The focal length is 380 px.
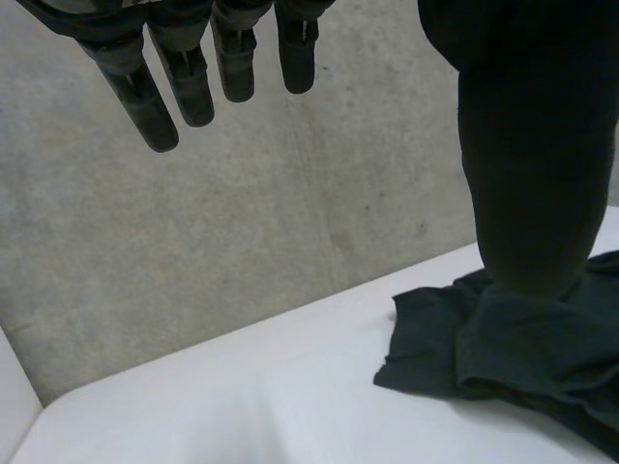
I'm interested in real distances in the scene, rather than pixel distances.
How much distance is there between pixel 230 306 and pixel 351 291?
0.791 ft

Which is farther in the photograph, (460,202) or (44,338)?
(460,202)

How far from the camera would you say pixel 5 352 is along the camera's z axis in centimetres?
60.1

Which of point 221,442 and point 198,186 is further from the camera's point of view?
point 198,186

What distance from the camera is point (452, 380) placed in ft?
1.526

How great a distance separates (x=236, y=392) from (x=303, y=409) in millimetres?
118

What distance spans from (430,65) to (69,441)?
2.900ft

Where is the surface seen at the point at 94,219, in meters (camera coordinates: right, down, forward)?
(-0.356, -0.025, 0.622)

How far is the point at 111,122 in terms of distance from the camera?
0.603 meters

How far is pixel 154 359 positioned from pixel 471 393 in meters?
0.538

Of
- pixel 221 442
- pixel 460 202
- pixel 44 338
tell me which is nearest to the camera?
pixel 221 442

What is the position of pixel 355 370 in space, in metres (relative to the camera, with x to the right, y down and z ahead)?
(0.067, 0.203, 0.566)

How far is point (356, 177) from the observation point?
0.743 m

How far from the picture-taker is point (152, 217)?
25.48 inches

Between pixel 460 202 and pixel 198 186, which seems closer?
pixel 198 186

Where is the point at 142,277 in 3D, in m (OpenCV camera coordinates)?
(-0.293, 0.075, 0.661)

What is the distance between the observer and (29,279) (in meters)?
0.611

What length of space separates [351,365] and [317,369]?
53mm

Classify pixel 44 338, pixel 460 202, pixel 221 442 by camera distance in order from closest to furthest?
pixel 221 442, pixel 44 338, pixel 460 202

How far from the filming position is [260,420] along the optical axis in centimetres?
52.9

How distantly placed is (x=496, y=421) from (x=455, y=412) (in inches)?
1.75

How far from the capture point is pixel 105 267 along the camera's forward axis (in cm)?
64.0

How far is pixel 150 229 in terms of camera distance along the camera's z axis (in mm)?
650
